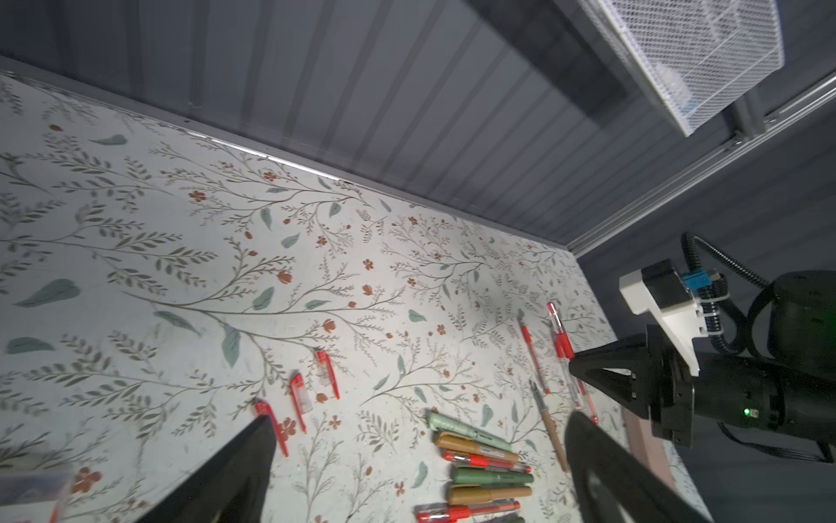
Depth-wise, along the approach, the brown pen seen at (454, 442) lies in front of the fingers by 15.7 cm.
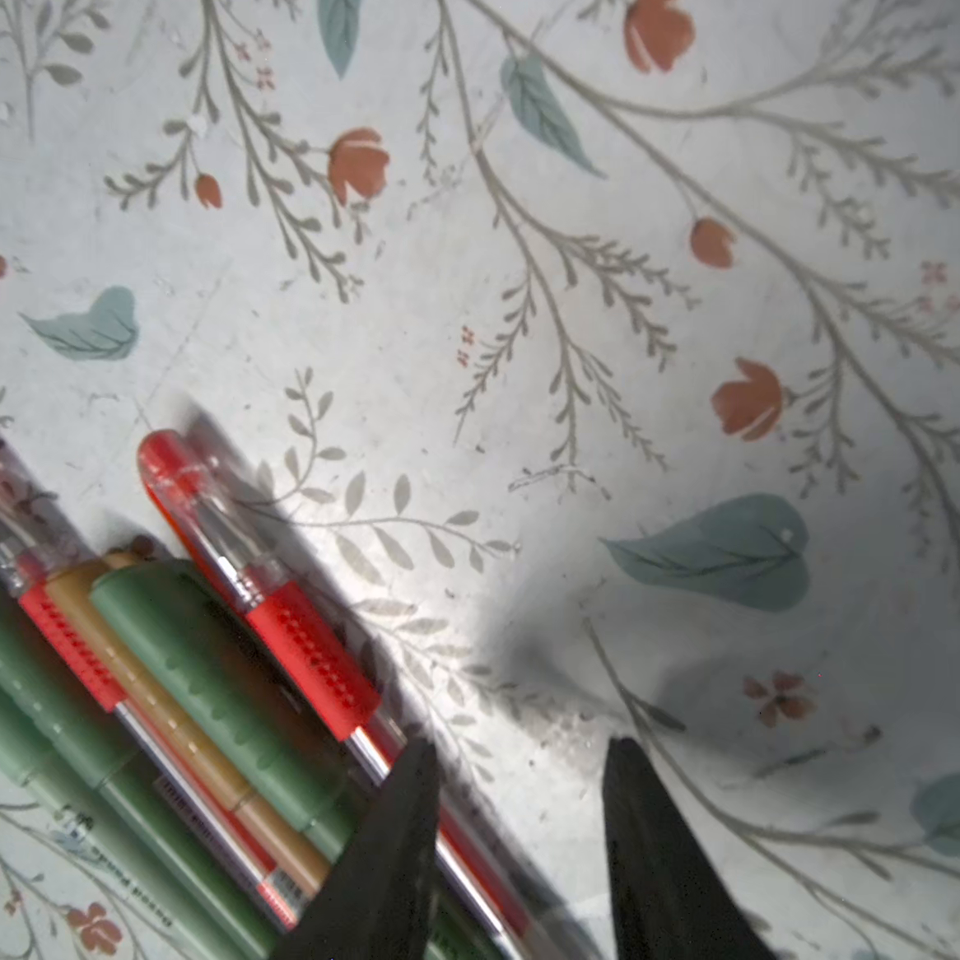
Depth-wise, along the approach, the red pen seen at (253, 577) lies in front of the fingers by 2.3 cm.
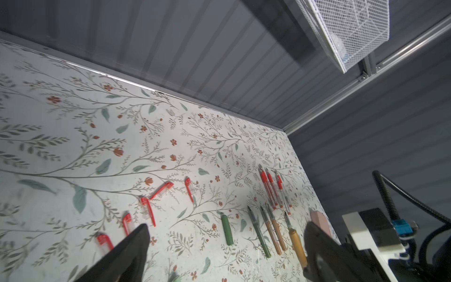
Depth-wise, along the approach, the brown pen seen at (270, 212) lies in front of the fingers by 27.6 cm.
